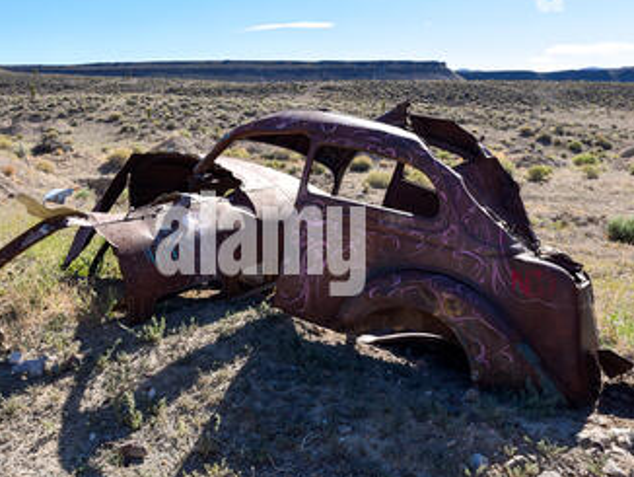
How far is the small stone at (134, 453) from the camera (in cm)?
333.6
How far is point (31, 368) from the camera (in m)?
4.285
